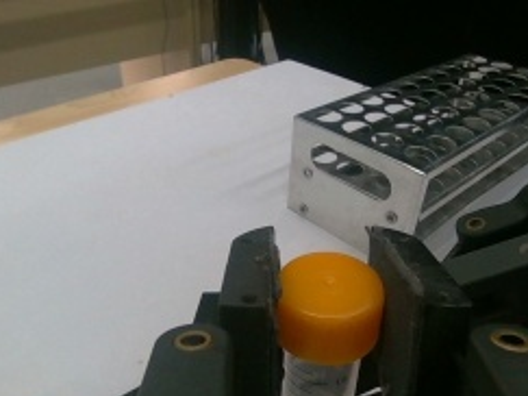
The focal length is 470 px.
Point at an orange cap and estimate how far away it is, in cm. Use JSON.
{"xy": [329, 307], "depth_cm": 9.1}
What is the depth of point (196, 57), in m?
1.778
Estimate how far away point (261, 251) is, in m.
0.096
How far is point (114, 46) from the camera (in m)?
1.577
